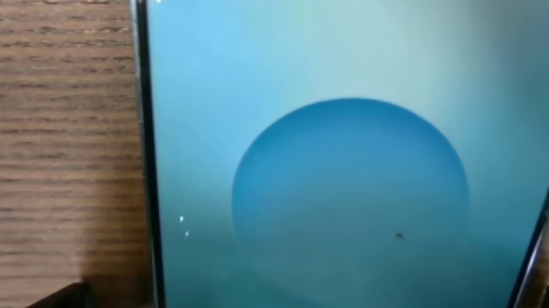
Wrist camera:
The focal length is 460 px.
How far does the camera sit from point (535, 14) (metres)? 0.063 metres
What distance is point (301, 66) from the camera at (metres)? 0.069 metres
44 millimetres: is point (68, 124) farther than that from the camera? Yep
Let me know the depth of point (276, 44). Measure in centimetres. 6.8 centimetres
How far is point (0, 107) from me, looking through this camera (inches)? 3.4 inches
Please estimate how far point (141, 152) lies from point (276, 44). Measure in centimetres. 3.1 centimetres
